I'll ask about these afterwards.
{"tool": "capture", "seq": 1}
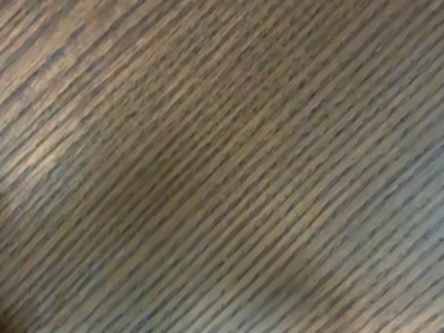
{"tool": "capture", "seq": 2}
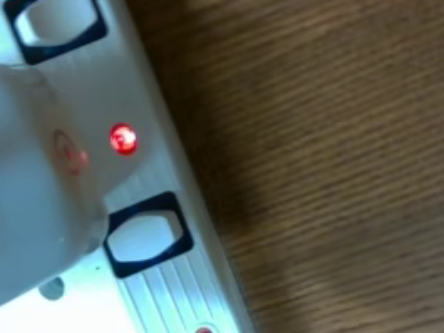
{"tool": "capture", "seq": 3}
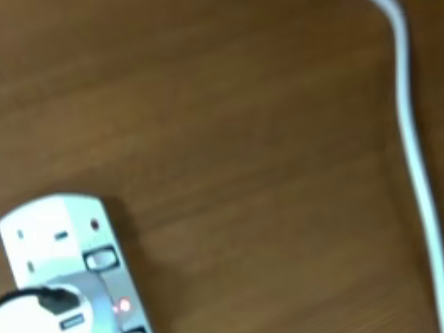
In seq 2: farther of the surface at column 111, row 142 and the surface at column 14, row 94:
The surface at column 111, row 142
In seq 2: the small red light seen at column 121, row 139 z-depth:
13 centimeters
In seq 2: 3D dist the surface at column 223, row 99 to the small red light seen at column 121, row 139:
3 centimeters
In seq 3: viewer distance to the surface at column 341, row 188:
37 centimeters
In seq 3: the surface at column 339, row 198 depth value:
37 centimeters
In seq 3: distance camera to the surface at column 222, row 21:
42 centimeters
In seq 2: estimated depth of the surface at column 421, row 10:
13 centimeters
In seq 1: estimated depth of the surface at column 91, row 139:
11 centimeters
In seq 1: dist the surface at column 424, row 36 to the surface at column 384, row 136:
2 centimeters
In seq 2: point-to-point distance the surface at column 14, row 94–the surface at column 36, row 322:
6 centimeters
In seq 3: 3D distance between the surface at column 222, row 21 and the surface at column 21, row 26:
15 centimeters
